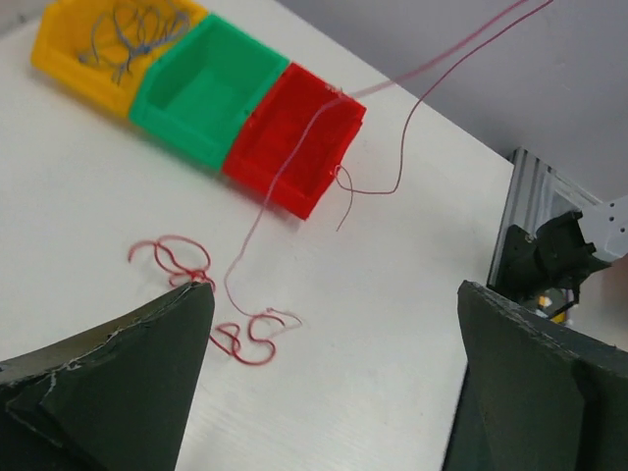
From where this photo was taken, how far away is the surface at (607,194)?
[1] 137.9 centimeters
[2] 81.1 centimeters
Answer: 2
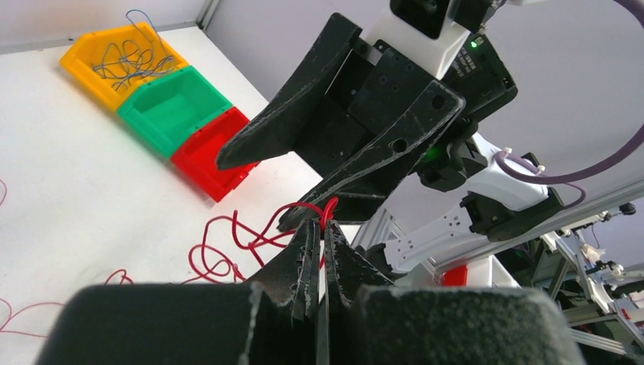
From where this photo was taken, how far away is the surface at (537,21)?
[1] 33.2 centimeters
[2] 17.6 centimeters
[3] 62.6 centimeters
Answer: 3
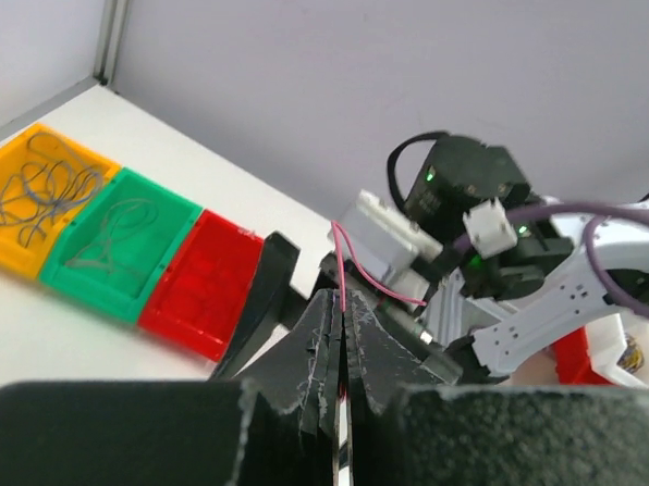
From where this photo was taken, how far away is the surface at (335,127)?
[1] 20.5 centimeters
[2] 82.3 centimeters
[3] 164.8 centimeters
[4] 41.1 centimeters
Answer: 2
